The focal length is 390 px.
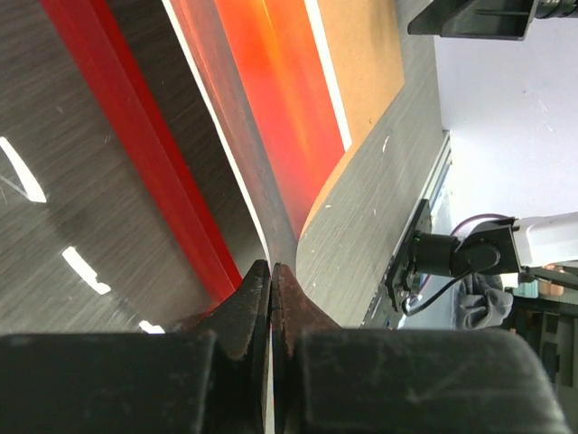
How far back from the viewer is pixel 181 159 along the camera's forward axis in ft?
0.738

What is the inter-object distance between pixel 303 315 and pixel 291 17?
27.5 cm

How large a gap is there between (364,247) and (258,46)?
276 mm

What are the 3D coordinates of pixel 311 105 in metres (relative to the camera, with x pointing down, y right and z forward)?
(-0.096, 0.019, 0.338)

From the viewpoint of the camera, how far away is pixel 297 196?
0.328 m

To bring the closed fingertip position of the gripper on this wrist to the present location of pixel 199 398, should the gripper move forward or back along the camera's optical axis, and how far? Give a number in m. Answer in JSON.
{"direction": "back", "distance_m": 0.118}

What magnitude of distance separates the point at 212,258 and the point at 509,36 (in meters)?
0.371

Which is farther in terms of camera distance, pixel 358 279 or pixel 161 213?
pixel 358 279

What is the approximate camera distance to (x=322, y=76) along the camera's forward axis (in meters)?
0.351

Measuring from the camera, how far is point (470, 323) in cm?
95.2

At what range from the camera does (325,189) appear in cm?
37.6

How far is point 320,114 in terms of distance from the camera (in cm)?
35.2

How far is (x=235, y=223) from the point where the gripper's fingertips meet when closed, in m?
0.126

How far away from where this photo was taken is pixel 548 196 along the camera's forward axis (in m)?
0.784

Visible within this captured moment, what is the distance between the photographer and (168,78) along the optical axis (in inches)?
8.38

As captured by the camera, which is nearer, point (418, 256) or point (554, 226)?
point (554, 226)

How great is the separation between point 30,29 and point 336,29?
27.7cm

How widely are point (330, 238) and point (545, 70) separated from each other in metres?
0.527

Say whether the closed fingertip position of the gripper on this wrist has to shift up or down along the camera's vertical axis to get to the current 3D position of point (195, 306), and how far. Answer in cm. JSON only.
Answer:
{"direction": "down", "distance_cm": 3.7}

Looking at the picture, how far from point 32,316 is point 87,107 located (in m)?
0.097

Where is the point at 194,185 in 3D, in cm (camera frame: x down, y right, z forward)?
(-1.9, -5.7, 23.4)

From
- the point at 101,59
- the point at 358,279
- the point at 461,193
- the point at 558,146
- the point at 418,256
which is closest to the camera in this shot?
the point at 101,59

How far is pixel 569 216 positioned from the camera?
489mm

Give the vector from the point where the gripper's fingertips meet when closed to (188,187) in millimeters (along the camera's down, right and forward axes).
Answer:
(-36, -52, 81)

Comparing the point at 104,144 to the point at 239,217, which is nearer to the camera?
the point at 104,144

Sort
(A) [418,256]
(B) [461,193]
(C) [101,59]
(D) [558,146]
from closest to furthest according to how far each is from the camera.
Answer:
(C) [101,59] < (A) [418,256] < (D) [558,146] < (B) [461,193]

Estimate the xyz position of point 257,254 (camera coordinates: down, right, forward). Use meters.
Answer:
(0.028, -0.024, 0.295)
